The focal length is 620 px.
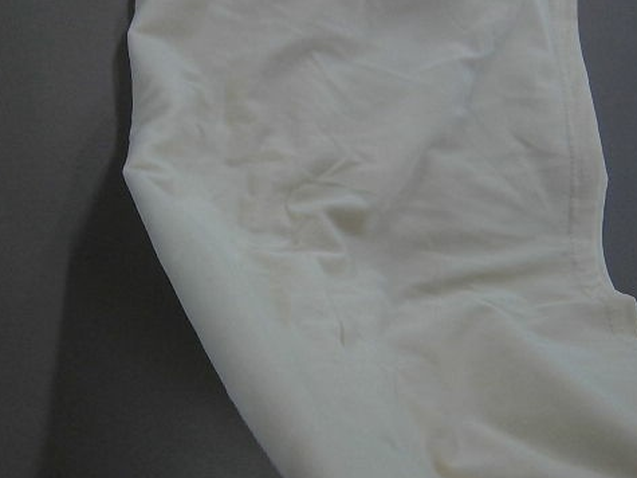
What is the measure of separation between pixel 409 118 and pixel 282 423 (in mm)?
199

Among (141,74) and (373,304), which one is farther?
(373,304)

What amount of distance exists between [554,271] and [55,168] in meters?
0.282

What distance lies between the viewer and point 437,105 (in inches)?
14.20

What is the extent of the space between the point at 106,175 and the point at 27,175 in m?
0.033

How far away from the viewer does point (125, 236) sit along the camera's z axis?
0.293 metres

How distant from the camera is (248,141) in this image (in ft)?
1.024

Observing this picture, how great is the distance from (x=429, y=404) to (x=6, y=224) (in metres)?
0.211

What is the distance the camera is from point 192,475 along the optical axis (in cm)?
28.9

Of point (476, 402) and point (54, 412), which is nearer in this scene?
point (54, 412)

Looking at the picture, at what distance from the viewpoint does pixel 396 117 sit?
0.348 meters

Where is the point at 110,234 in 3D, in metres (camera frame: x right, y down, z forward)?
(-0.096, -0.002, 0.291)

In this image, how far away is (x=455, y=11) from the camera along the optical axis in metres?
0.380

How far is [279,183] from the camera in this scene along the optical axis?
31.2 centimetres

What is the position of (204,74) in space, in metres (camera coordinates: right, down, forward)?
(-0.056, -0.081, 0.311)

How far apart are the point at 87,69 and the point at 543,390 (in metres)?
0.267

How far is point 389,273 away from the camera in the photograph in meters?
0.329

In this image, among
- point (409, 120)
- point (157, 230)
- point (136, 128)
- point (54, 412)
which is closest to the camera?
point (157, 230)

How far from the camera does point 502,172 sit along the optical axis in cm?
37.3

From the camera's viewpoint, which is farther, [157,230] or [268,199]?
[268,199]

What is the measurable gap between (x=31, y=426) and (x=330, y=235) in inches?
6.30

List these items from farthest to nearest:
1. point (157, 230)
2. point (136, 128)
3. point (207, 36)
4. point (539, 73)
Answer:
point (539, 73) → point (207, 36) → point (136, 128) → point (157, 230)

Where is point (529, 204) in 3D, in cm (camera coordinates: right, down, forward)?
(12.8, -2.1, 37.8)
